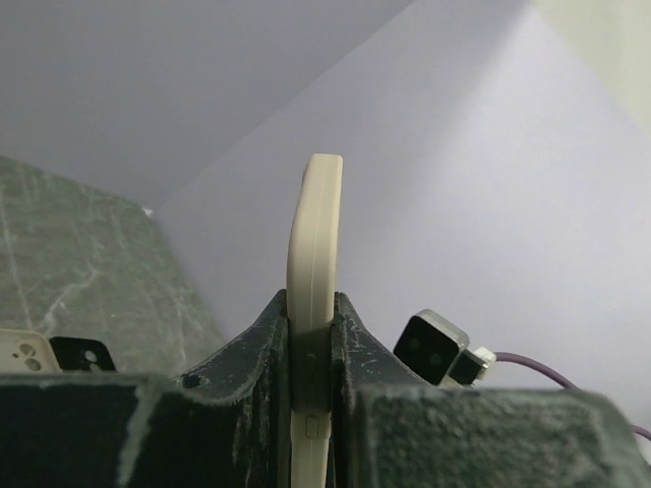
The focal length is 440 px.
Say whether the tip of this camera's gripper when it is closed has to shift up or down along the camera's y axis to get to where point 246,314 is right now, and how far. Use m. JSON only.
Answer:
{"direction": "down", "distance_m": 0.124}

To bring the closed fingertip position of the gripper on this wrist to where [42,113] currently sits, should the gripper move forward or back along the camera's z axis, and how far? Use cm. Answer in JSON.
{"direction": "forward", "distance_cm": 45.3}

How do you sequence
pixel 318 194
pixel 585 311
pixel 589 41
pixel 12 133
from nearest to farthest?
1. pixel 318 194
2. pixel 12 133
3. pixel 585 311
4. pixel 589 41

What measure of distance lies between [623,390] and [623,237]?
0.873 feet

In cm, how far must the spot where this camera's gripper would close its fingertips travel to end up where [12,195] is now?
59.5

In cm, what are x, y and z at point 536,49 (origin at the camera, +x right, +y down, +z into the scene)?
(40.5, -37.4, 83.0)

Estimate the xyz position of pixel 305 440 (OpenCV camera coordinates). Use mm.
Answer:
(-5, 53, 118)

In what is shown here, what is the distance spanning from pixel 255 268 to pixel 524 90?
62.6 centimetres

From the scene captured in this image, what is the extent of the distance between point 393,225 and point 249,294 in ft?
1.043

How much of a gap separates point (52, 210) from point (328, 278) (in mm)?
653

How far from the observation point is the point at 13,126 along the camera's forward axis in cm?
59.4

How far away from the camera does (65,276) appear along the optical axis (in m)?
0.562

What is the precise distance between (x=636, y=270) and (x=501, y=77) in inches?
16.91

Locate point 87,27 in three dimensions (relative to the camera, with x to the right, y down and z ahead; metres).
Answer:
(-0.292, -0.266, 0.543)

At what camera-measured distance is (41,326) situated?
0.472 m

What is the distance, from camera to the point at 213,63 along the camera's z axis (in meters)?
0.712

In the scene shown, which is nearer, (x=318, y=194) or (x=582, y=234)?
(x=318, y=194)

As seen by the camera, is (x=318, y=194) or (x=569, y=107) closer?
(x=318, y=194)

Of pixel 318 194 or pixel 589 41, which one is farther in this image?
pixel 589 41

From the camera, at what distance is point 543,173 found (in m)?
0.799

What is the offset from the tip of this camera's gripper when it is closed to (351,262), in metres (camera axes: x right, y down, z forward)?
(0.053, 0.018, 0.703)

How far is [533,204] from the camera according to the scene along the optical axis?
795mm

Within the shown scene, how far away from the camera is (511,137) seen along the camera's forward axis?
0.819 metres

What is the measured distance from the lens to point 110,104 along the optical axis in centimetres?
65.8

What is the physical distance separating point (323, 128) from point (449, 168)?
0.871ft

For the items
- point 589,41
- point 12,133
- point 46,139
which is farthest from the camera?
point 589,41

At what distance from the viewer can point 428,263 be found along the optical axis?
0.819 meters
